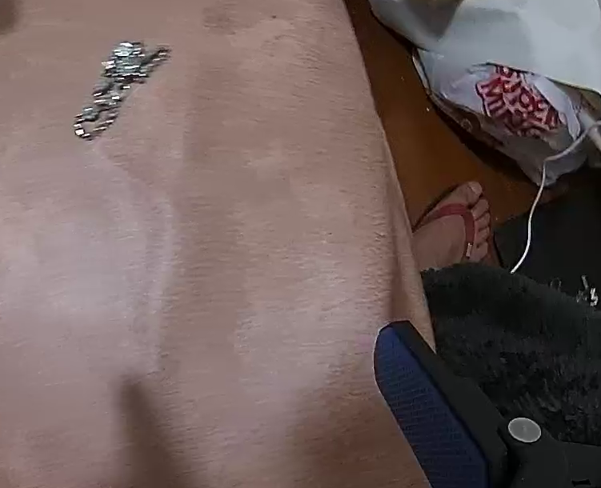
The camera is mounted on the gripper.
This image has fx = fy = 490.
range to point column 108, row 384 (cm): 16.5
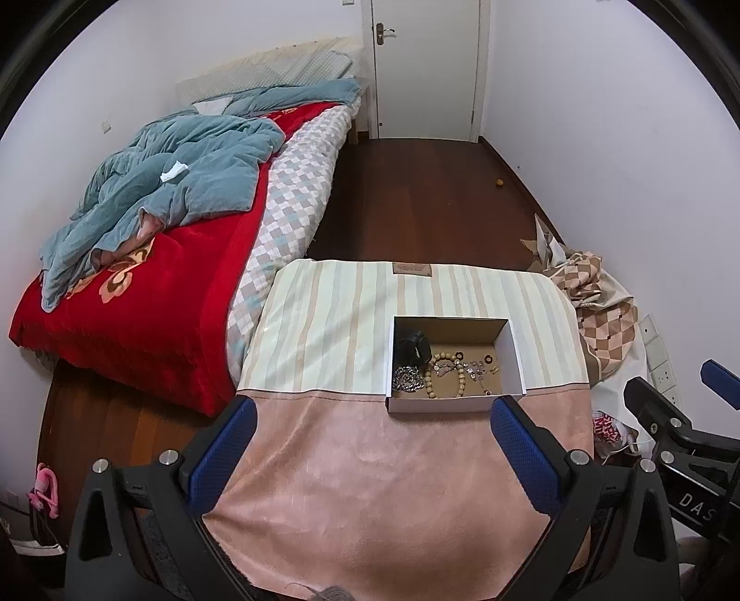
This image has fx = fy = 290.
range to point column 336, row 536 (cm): 28.2
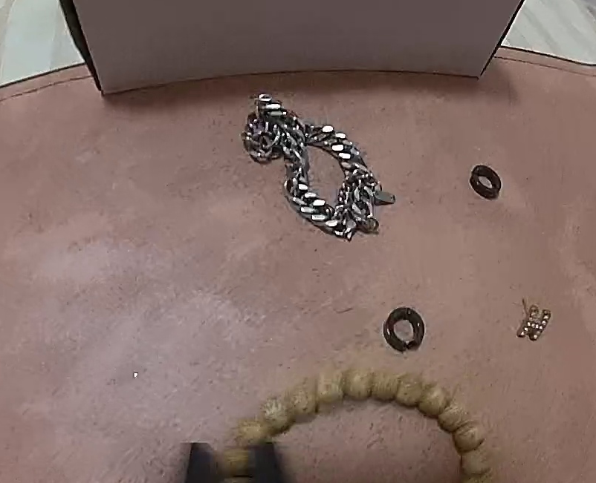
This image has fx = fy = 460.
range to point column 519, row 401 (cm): 13.7
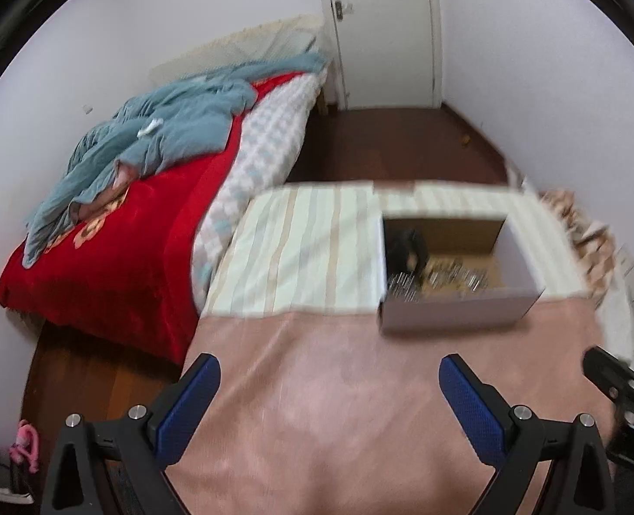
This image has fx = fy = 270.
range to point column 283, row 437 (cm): 22.2
